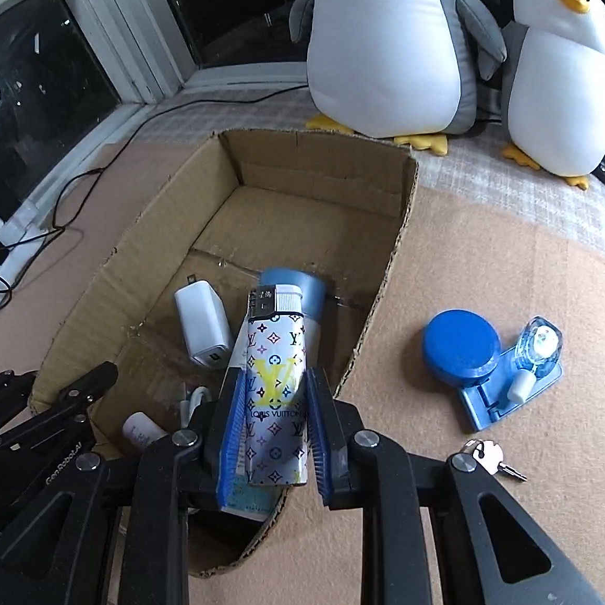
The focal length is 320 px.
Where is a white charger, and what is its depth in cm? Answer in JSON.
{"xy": [208, 337], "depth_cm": 17.7}
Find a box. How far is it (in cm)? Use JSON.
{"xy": [318, 203], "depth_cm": 25.0}
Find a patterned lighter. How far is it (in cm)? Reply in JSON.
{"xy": [277, 452], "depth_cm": 10.2}
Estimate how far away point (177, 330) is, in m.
0.224
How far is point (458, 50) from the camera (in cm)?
18.4
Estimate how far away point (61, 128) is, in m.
0.404
